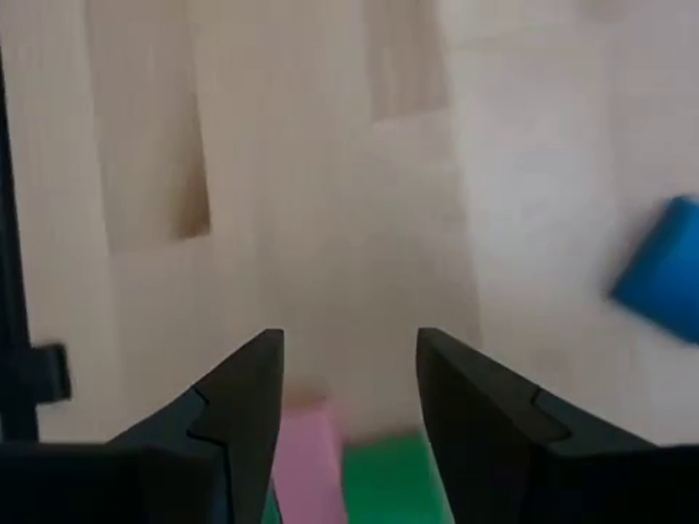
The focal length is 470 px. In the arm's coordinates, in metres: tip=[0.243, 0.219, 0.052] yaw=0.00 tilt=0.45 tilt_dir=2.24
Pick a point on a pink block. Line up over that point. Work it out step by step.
Pink block: pixel (307, 459)
Where the gripper would land: (386, 316)
Offset right in the picture ≈ -0.024 m
Offset up in the picture ≈ -0.048 m
Picture right, in the arm's axes = (cos(yaw), sin(yaw)) = (cos(0.00), sin(0.00)) = (1.000, 0.000)
Picture up, in the arm's axes = (-sin(yaw), cos(yaw)) = (0.000, 1.000)
Move = offset right × picture right + offset up × picture up = -0.024 × (1.000, 0.000) + (-0.048) × (0.000, 1.000) = (-0.024, -0.048) m
Target = tip + move = (0.243, 0.219) + (-0.024, -0.048) = (0.219, 0.171) m
Distance to move = √((-0.024)² + (-0.048)²) = 0.054 m
Lined up before moving (within 0.02 m)? 0.054 ≥ 0.02, so no
